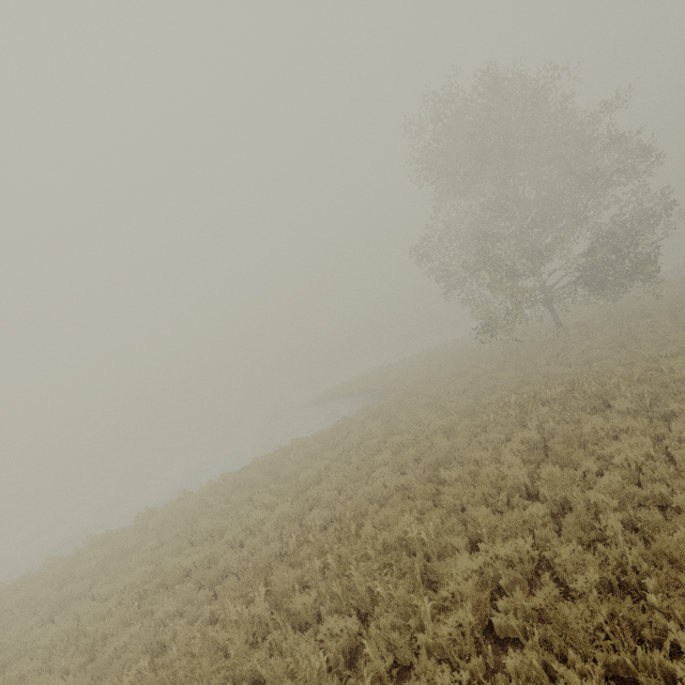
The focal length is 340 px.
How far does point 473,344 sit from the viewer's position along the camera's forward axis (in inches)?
1337

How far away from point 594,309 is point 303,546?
31.0 metres

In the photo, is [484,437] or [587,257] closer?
[484,437]

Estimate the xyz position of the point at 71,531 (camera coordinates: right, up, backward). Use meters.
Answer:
(-15.81, -11.01, -19.95)

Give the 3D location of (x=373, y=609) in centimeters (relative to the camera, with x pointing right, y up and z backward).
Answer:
(55, -482, -618)

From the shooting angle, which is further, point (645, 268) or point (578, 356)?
point (645, 268)

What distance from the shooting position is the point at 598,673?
153 inches

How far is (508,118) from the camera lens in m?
20.6

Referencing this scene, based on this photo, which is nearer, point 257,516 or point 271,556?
point 271,556

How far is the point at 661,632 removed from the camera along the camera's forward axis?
417 cm

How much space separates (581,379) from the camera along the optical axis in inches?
501

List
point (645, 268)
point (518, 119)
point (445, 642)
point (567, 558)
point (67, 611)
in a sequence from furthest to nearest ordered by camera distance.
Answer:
1. point (518, 119)
2. point (645, 268)
3. point (67, 611)
4. point (567, 558)
5. point (445, 642)

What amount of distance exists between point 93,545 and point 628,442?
19635 mm

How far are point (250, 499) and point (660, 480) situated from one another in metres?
12.8

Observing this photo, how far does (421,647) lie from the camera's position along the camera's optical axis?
198 inches

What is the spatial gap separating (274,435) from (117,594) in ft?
55.9

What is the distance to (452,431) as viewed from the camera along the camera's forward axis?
39.7 ft

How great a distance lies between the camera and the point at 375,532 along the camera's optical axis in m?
7.28

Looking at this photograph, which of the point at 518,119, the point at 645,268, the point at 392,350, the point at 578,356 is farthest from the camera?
the point at 392,350

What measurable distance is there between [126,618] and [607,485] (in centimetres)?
1087

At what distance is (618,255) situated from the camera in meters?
18.2
